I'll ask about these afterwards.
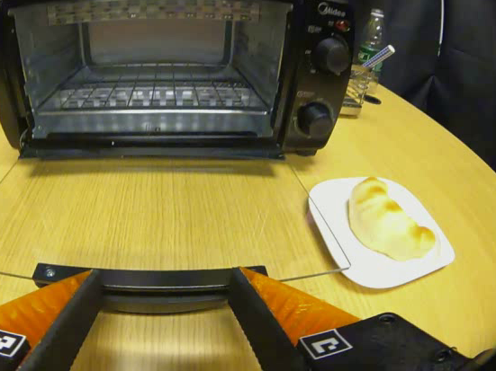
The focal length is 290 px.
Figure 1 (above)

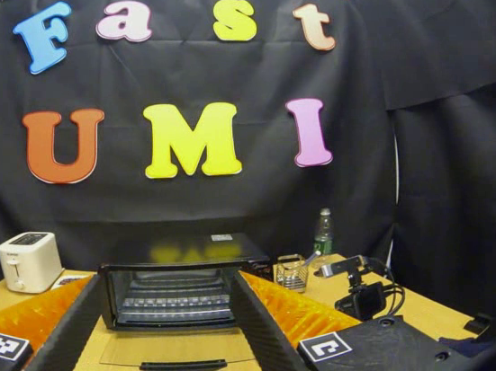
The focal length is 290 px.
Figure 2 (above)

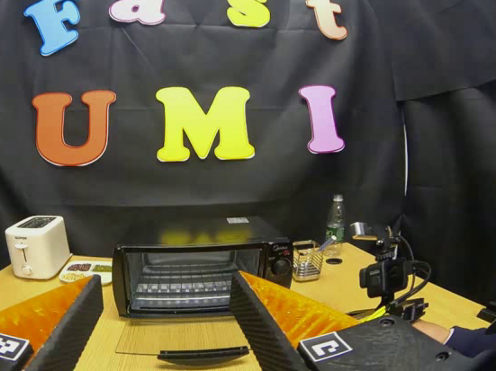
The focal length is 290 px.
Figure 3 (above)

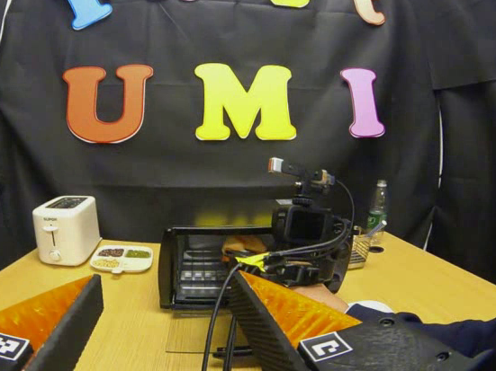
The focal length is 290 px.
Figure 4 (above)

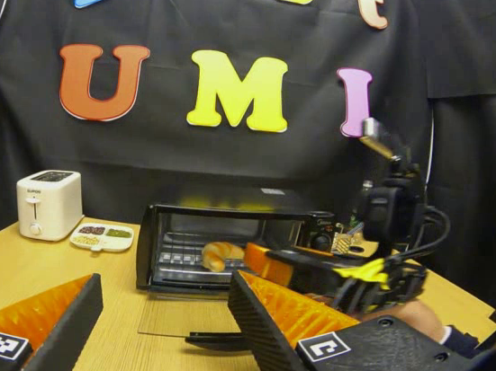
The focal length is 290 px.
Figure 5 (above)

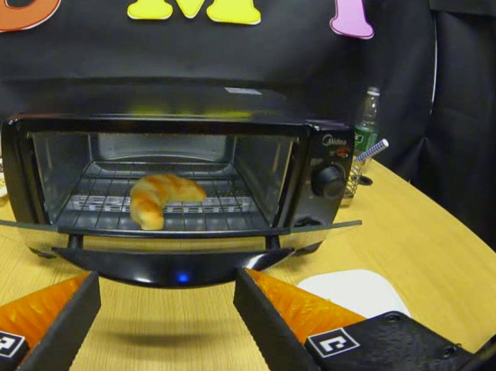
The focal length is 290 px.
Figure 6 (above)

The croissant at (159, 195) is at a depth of 0.29 m.
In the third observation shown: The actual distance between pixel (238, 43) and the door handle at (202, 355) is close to 1.05 m.
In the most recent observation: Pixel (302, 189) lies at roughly 0.26 m from the camera.
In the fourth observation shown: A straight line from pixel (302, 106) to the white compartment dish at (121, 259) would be 0.74 m long.
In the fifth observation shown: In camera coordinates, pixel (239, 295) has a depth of 0.14 m.
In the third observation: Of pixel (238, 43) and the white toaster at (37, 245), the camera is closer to the white toaster at (37, 245).
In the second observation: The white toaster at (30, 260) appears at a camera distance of 0.50 m.
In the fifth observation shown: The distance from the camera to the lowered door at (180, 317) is 0.39 m.
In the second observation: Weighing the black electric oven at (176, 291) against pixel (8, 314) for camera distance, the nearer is pixel (8, 314).
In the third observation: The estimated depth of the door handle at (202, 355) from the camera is 0.34 m.
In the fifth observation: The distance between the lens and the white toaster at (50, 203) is 0.48 m.
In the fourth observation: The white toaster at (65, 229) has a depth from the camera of 0.50 m.
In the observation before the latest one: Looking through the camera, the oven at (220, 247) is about 0.50 m away.
